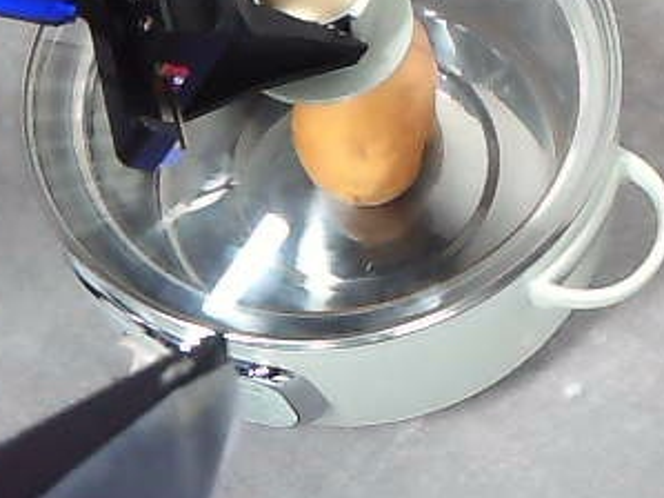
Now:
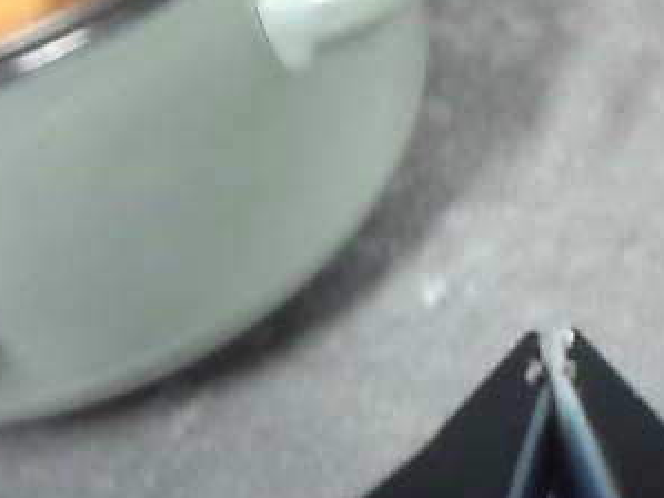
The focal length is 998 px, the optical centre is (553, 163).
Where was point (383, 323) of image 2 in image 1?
[535, 402]
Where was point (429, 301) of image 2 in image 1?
[568, 396]
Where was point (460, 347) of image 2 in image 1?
[580, 436]
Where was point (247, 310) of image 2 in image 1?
[462, 397]
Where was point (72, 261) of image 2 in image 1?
[387, 390]
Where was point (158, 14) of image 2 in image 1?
[476, 306]
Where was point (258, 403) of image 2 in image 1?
[450, 435]
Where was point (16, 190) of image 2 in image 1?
[376, 370]
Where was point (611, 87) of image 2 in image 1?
out of view
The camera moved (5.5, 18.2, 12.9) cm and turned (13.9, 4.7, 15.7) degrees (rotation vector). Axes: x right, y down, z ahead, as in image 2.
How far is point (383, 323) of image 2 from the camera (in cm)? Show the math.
In image 1: (535, 402)
Lens distortion: small
Corrected for the turn = (535, 402) rotated by (-13.9, -4.7, -15.7) degrees = (555, 685)
Parallax in y = 685 - 323 = 362 px
Pixels from centre = 685 - 163 = 522 px
Depth = (focal length * move down - pixels from centre * move ahead) / parallax = (998 * 18.2 - 522 * 12.9) / 362 = (18163.6 - 6733.8) / 362 = 11429.8 / 362 = 31.6 cm
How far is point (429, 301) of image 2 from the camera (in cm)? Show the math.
In image 1: (568, 396)
Lens distortion: small
Corrected for the turn = (568, 396) rotated by (-13.9, -4.7, -15.7) degrees = (588, 666)
Parallax in y = 666 - 301 = 365 px
Pixels from centre = 666 - 163 = 503 px
Depth = (focal length * move down - pixels from centre * move ahead) / parallax = (998 * 18.2 - 503 * 12.9) / 365 = (18163.6 - 6488.7) / 365 = 11674.9 / 365 = 32.0 cm
